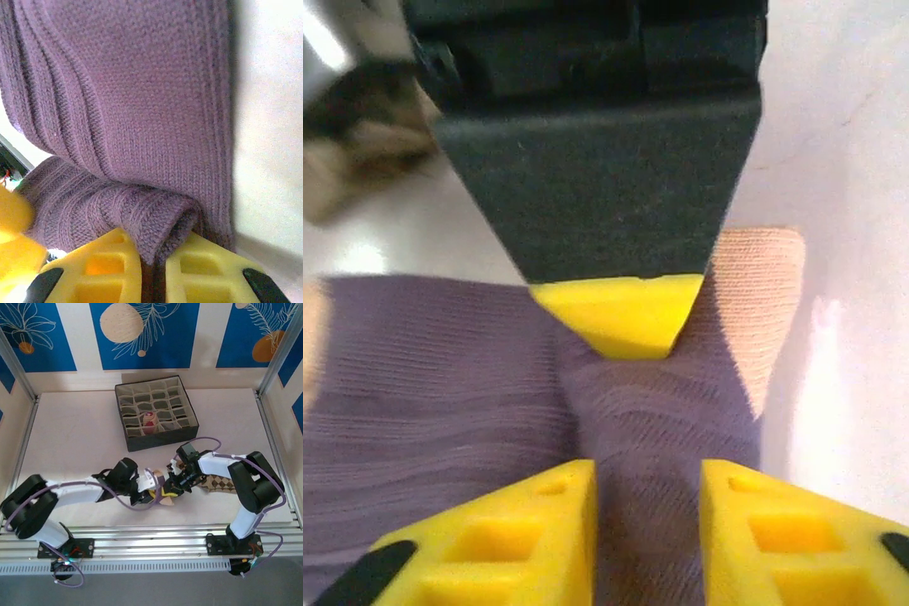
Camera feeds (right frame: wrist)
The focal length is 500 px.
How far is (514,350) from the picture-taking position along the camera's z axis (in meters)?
0.15

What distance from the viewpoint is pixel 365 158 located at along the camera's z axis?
166mm

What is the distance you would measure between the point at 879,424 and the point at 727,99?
125 millimetres

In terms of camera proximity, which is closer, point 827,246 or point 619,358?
point 619,358

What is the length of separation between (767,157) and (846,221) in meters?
0.04

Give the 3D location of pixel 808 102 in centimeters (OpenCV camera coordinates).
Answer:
(8.0, -7.9, 18.9)

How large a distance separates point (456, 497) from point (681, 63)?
0.388ft

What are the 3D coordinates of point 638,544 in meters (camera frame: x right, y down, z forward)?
(0.006, 0.047, 0.096)

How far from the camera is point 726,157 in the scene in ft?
0.22

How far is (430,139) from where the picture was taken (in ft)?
0.56

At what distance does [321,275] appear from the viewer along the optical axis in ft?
0.53

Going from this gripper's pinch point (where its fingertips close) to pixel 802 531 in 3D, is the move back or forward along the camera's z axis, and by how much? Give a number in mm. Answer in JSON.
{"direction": "back", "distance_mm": 23}

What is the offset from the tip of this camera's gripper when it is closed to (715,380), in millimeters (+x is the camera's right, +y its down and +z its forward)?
(18, -16, 25)

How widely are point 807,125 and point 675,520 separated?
155 millimetres

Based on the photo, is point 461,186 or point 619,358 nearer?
point 619,358

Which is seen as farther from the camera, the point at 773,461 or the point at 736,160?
the point at 773,461

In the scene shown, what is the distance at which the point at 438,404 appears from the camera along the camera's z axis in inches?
5.69

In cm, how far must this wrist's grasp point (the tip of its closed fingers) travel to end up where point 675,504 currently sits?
1.1

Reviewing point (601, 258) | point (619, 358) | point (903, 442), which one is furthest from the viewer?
point (903, 442)

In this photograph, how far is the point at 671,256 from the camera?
0.09m

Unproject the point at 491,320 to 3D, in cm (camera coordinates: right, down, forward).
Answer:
(-3.4, 0.5, 15.2)

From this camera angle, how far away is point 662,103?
0.199ft

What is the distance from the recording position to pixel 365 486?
0.14 meters

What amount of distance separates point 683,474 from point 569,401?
0.04m

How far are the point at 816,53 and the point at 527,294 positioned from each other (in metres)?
0.16

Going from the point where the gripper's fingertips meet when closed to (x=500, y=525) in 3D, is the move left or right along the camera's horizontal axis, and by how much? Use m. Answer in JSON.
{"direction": "left", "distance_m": 0.023}

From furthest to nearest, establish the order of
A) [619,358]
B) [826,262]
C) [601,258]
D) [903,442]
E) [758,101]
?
1. [826,262]
2. [903,442]
3. [619,358]
4. [601,258]
5. [758,101]
